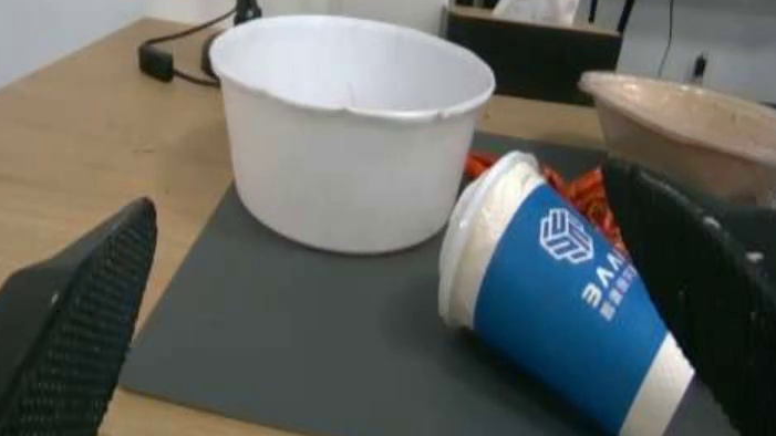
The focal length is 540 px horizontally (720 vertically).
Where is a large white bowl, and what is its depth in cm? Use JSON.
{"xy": [326, 147], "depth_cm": 35.2}
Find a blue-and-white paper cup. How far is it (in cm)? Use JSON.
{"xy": [536, 280], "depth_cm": 26.7}
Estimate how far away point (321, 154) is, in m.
0.355
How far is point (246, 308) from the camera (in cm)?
33.5
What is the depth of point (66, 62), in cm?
70.2
